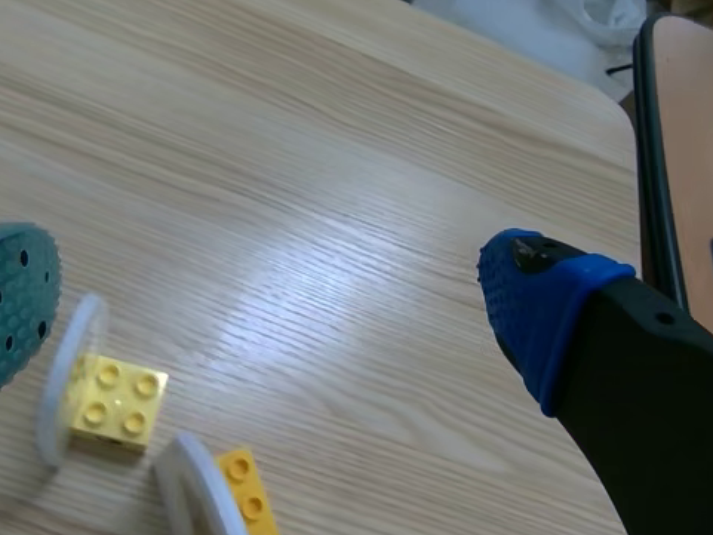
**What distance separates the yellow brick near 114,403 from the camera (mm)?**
Looks like 241 millimeters.

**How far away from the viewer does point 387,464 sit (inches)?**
11.6 inches, roughly.

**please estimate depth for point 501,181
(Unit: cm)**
Approximately 40.0 centimeters.

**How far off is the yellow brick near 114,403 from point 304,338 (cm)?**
10.1 centimeters

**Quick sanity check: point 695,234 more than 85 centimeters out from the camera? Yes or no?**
No.

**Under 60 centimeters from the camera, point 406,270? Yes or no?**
Yes.

